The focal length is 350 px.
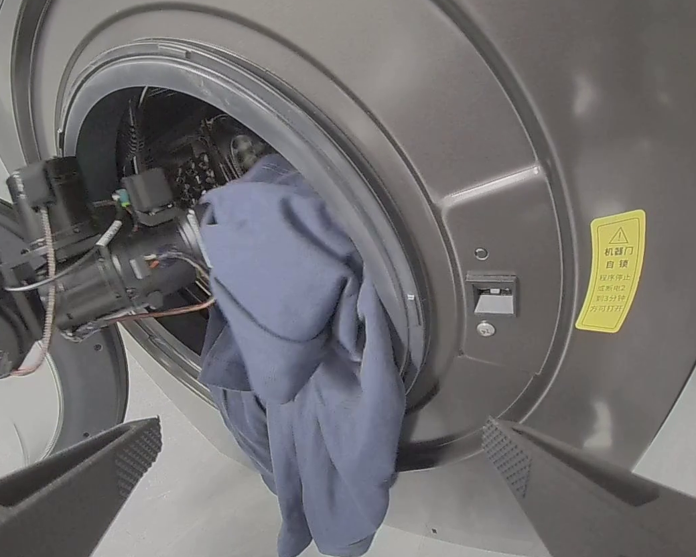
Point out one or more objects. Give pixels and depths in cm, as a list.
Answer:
- hanging cloth [301,337]: 18.5 cm

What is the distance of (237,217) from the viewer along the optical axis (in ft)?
0.627

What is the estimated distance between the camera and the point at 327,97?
0.124m

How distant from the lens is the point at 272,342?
188 mm

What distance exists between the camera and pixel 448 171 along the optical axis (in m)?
0.124

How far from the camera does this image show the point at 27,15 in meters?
0.133

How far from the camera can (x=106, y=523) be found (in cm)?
6.3

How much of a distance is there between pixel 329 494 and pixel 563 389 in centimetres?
20.7

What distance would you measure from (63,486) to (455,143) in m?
0.144

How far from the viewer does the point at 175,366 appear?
16.05 inches

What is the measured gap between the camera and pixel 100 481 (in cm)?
6.2

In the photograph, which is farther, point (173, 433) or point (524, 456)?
point (173, 433)

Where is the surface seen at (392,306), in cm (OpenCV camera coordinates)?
(2.2, 1.4, 17.3)

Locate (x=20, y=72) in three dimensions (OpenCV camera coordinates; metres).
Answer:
(-0.256, -0.159, 0.173)

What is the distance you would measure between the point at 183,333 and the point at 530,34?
1.270 ft

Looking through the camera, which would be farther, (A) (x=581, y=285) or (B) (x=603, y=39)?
(A) (x=581, y=285)

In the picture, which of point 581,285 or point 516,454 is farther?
point 581,285

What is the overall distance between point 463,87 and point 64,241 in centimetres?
24.2
